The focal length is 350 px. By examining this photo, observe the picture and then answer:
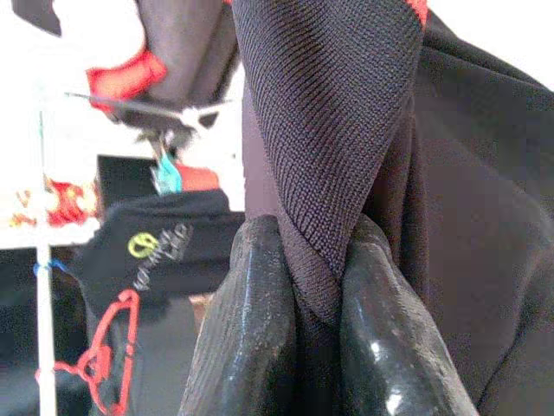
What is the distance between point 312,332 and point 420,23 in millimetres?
60

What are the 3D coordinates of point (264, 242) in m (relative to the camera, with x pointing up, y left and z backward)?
(-0.007, 0.003, -0.071)

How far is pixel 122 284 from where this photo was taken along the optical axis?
90.2cm

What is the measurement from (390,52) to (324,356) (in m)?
0.057

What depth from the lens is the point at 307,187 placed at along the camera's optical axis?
6.3cm

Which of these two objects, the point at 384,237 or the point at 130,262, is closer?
the point at 384,237

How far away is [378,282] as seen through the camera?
0.199 feet

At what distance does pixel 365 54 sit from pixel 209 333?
58 millimetres

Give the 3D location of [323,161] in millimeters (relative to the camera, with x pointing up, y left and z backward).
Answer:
(8, -8, -63)

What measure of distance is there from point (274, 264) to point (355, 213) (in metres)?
0.018

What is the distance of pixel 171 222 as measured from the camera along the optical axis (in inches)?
36.38

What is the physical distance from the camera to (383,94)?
6.5 cm

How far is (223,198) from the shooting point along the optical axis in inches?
38.43

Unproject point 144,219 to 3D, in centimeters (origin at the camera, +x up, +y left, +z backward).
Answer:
(-3.3, 35.3, -89.4)

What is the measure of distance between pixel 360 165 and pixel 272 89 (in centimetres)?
2.2

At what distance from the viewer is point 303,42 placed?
6.6 cm

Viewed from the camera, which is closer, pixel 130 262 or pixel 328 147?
pixel 328 147

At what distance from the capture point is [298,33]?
66mm

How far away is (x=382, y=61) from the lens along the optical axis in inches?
2.55

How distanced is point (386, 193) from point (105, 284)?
0.953 meters
